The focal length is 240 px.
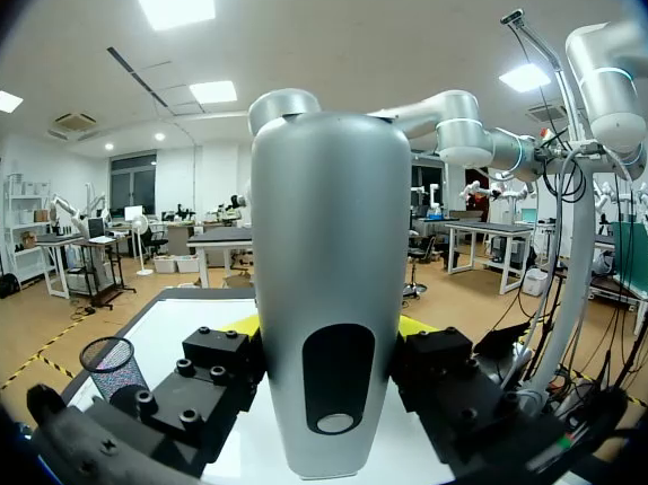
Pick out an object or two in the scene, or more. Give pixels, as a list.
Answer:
- mesh cup [110, 360]
- probe [330, 305]

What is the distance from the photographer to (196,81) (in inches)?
84.80

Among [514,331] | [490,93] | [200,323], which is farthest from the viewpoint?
[490,93]

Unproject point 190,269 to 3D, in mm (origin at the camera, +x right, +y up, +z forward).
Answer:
(-2128, -448, 3368)

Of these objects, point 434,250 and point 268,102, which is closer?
point 268,102

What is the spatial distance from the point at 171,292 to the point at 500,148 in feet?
3.474

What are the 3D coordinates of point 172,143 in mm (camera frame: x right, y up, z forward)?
(-3425, 2142, 4219)

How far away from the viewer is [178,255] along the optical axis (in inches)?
142.87

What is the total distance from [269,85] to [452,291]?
350.3 centimetres

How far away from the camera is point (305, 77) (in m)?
2.458

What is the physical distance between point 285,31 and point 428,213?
3.949 metres

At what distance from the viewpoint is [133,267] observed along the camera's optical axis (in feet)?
11.028

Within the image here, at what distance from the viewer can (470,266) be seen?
3280mm

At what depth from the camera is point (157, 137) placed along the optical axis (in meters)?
3.612

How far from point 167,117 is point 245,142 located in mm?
2053

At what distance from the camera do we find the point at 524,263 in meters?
2.294

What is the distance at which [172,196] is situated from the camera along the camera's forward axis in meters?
4.699

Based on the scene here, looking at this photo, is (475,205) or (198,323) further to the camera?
(475,205)
